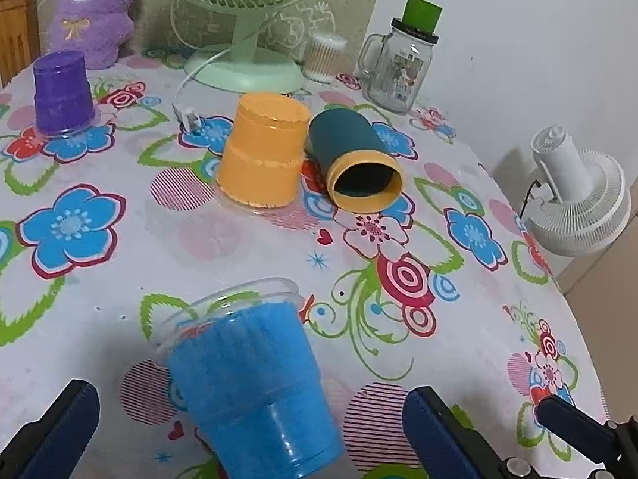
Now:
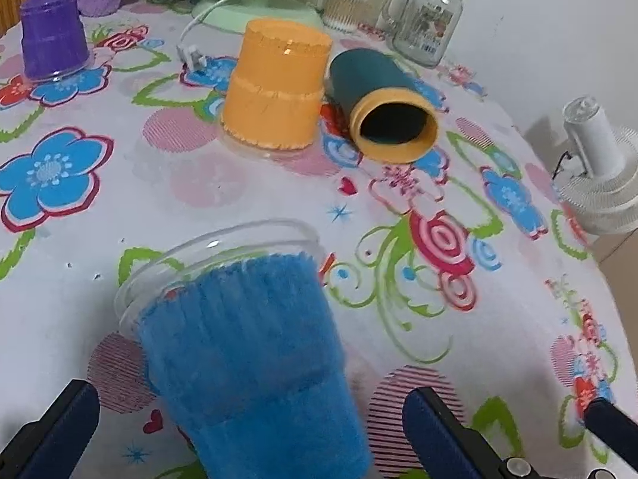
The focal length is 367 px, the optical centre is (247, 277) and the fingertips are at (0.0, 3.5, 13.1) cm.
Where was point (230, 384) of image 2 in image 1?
[241, 392]
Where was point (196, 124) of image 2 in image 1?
[195, 183]
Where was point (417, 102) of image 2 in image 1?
[384, 161]
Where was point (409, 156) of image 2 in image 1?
[378, 206]
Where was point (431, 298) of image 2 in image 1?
[396, 328]
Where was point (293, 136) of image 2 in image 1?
[278, 197]
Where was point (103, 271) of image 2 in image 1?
[127, 313]
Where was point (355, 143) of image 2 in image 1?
[331, 198]
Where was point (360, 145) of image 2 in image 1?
[336, 199]
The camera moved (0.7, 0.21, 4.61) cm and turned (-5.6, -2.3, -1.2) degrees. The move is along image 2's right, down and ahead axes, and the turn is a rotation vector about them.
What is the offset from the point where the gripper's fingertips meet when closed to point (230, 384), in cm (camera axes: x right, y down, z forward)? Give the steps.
In image 1: (241, 392)
Lens distortion: small
Without the rotation = (241, 392) rotated by (5.6, 2.3, 1.2) degrees = (254, 354)
Parallax in y = 354 - 384 = -30 px
Pixels from centre = 354 - 277 = 77 px
Depth = (focal length * move down - pixels from centre * move ahead) / parallax = (367 * 0.21 - 77 * 4.61) / (-30) = (77.07 - 354.97) / (-30) = -277.9 / (-30) = 9.3 cm
Right of the camera = (x - centre x) * depth / focal length = (230 - 247) * 9.3 / 367 = -0.4 cm
Down from the camera = (y - centre y) * depth / focal length = (384 - 277) * 9.3 / 367 = 2.7 cm
Offset = (right, down, depth) - fingertips = (-0.4, 2.7, 9.3) - (0.0, 3.5, 13.1) = (-0.4, -0.8, -3.8) cm
Between the fingers? maybe
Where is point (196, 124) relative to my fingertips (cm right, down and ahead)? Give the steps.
In image 1: (195, 183)
Lens distortion: too large to triangulate
Estimated depth: about 24.5 cm
Right of the camera: about -3.7 cm
Down from the camera: about -11.0 cm
Offset = (right, down, depth) - fingertips = (-3.7, -11.0, 24.5) - (0.0, 3.5, 13.1) = (-3.7, -14.5, 11.4) cm
Between the fingers? no
